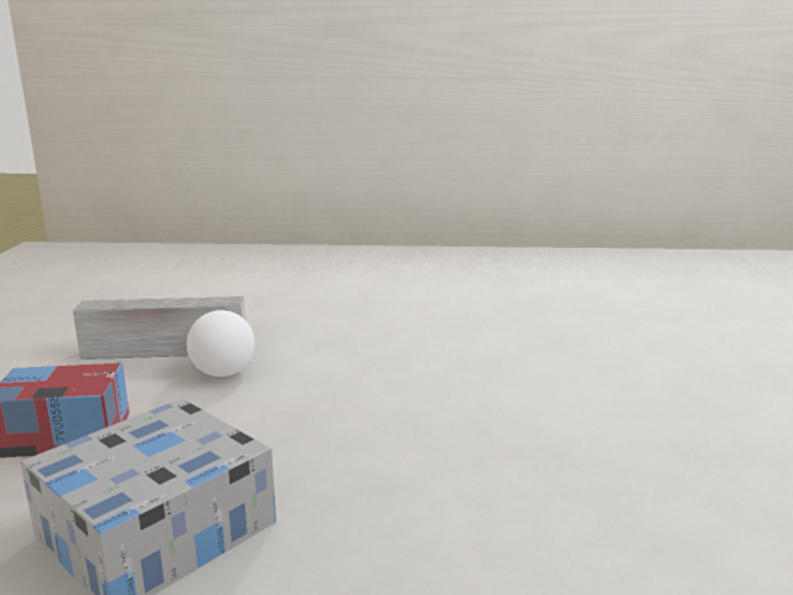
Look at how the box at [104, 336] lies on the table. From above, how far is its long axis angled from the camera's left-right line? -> 5 degrees
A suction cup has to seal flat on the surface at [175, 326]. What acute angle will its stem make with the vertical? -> 90 degrees
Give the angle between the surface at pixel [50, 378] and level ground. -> 0 degrees
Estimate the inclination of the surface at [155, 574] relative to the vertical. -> 0 degrees
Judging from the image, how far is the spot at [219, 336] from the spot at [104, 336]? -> 13.1 centimetres
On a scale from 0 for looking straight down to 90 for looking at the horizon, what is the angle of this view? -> 70 degrees
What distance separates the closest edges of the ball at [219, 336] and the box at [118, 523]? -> 11.7 centimetres
